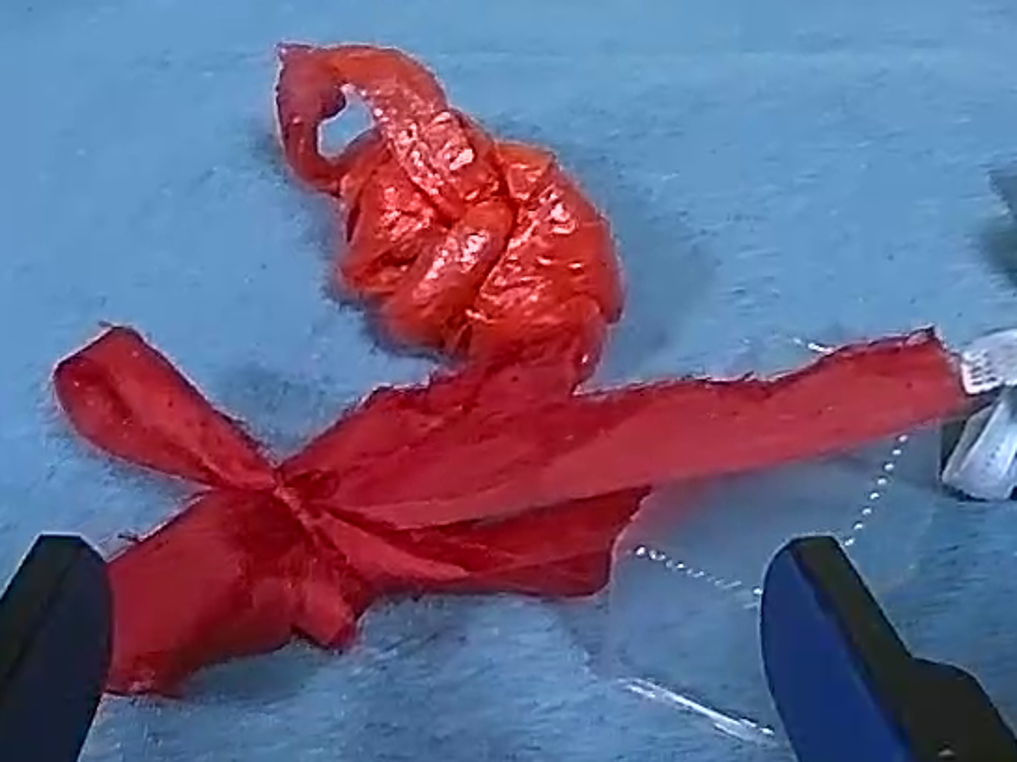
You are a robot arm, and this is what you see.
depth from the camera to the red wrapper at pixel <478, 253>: 28.2 centimetres.
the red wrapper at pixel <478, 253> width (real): 5.2 centimetres.
